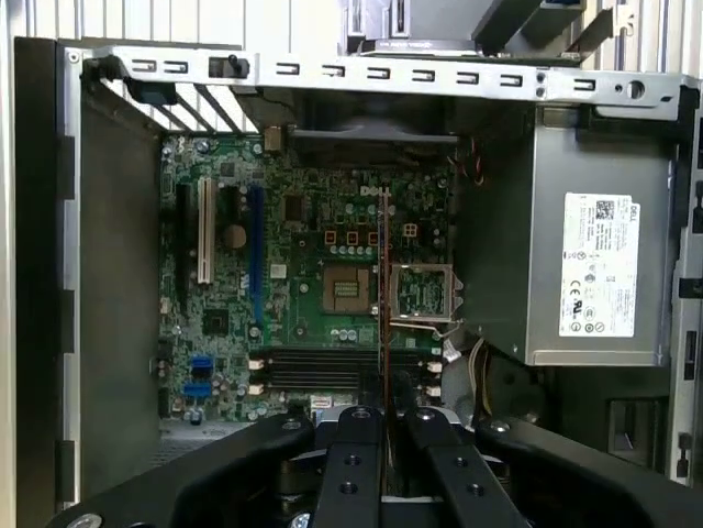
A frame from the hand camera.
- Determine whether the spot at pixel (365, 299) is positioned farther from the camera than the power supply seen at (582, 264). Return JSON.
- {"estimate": true}
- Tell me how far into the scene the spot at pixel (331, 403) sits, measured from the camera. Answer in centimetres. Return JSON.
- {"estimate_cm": 36.9}
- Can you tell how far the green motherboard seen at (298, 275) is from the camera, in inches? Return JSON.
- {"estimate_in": 14.7}
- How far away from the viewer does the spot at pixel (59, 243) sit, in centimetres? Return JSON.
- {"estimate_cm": 21.4}
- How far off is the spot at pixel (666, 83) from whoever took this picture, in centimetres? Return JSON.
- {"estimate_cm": 21.7}
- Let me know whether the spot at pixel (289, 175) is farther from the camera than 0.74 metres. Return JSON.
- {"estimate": false}
